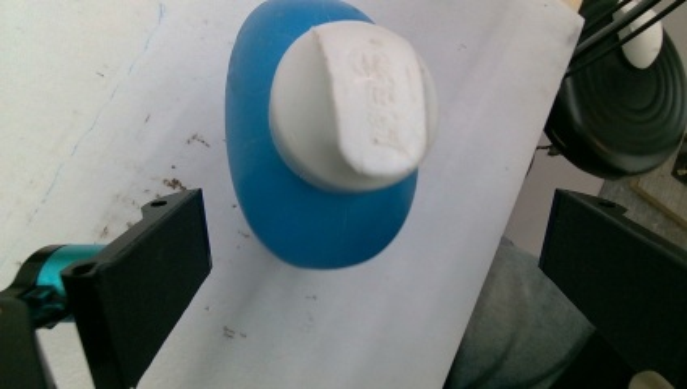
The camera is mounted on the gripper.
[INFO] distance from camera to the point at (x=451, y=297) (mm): 273
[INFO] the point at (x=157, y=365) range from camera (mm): 219
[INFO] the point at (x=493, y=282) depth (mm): 367
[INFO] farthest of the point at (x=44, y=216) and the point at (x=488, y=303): point at (x=488, y=303)
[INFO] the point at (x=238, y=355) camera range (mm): 231
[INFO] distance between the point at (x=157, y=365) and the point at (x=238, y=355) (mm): 49
